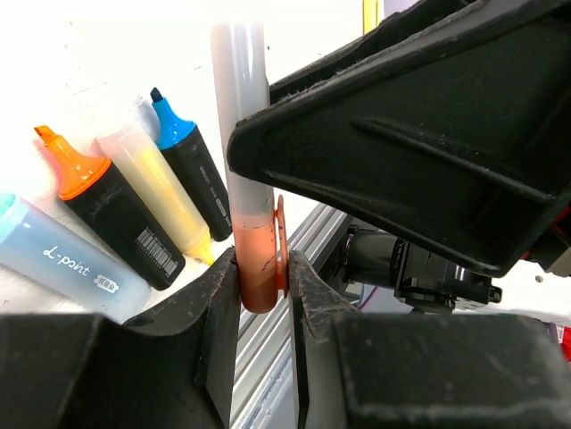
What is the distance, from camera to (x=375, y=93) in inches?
3.18

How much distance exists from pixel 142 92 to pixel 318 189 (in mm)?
130

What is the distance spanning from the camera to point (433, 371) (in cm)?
3.1

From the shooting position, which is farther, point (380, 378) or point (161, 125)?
point (161, 125)

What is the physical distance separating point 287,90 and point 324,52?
250 mm

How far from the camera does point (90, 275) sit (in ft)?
0.50

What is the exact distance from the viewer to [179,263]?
0.653ft

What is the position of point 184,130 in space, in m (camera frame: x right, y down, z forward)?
(-0.051, -0.047, 0.188)

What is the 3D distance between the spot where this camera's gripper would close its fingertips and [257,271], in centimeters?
2.9

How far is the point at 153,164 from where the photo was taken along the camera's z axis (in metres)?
0.17

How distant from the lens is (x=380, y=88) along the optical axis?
0.08 m

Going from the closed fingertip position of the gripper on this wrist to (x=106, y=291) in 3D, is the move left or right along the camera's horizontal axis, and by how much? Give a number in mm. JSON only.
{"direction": "left", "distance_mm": 74}

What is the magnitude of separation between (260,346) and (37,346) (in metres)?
0.29

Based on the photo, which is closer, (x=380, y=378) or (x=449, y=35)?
(x=380, y=378)

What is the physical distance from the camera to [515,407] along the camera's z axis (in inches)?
1.14

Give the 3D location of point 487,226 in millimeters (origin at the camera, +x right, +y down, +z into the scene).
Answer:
(57, 2, 94)

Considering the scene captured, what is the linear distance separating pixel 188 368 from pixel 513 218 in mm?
83

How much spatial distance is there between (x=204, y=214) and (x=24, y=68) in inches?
4.36

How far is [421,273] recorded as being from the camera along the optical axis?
1.055 feet

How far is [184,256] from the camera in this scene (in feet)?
0.71

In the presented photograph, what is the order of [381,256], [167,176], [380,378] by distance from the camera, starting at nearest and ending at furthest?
1. [380,378]
2. [167,176]
3. [381,256]

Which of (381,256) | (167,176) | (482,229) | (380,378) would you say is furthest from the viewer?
(381,256)

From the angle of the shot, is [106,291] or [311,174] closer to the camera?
[311,174]

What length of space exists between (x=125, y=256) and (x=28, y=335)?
14.8 cm

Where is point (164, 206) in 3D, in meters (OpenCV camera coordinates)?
(-0.060, -0.006, 0.184)

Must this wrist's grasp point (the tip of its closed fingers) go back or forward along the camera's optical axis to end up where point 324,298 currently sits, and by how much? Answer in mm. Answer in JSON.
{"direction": "back", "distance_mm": 58}

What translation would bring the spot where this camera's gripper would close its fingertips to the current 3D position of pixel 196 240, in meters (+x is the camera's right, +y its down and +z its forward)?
(-0.043, -0.003, 0.056)
